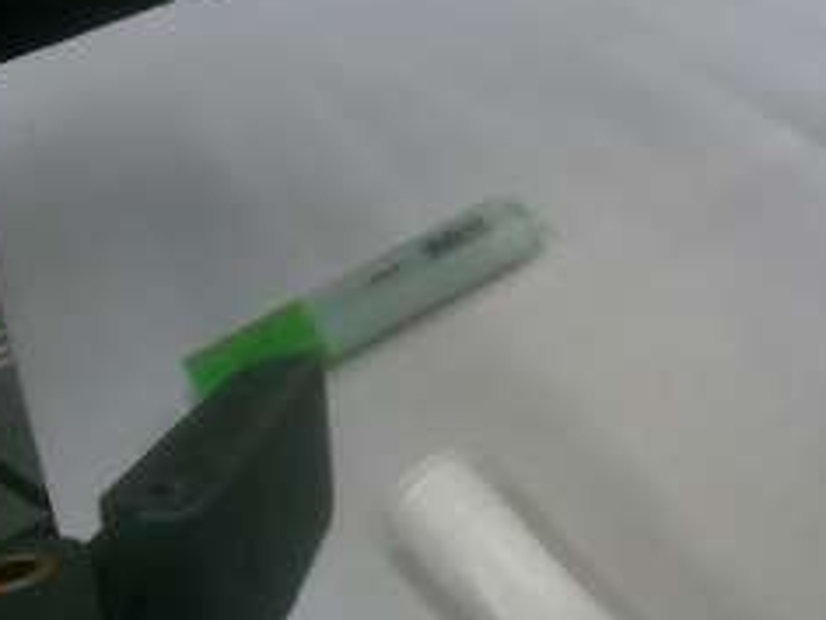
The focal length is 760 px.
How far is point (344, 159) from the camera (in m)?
0.311
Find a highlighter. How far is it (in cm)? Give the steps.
Pixel: (470, 246)
Edges: (196, 392), (532, 218)
Span in the image = √((532 − 196)² + (392 − 218)²) = 378 px
True span ≈ 11.6 cm
Distance = focal length × true span ÷ span in the image = 760 × 11.6 ÷ 378 = 23.3 cm
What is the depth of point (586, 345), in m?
0.231
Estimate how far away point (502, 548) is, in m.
0.167
